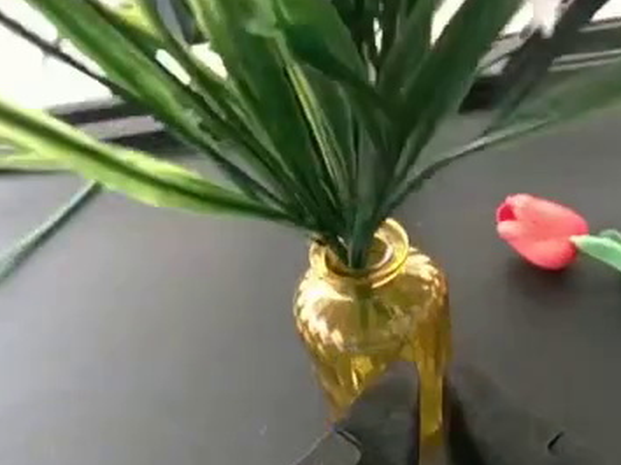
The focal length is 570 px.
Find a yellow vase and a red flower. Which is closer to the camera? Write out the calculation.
Yellow vase: at (372, 311), depth ~ 18.3 cm
Red flower: at (537, 223), depth ~ 27.9 cm
Depths: 18.3 < 27.9
Closer to the camera: yellow vase
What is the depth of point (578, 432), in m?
0.24
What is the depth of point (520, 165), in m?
0.36
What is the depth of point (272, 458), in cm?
25.2
